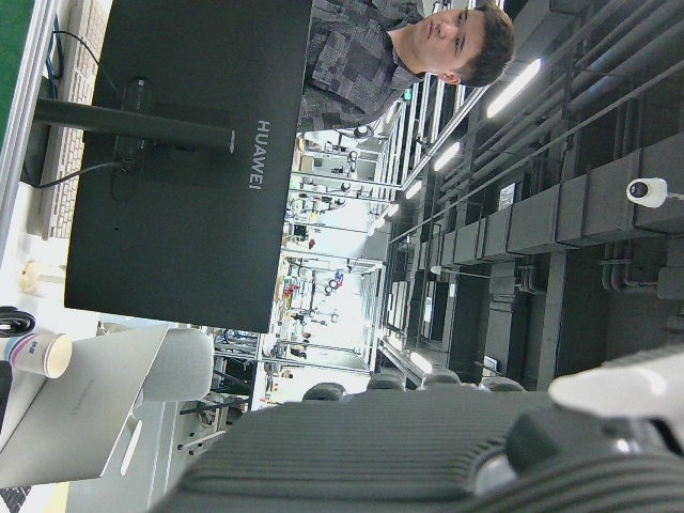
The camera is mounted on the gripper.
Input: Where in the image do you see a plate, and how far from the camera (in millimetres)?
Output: Plate not found.
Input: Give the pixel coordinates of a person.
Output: (395, 53)
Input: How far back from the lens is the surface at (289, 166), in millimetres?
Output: Roughly 738 mm.
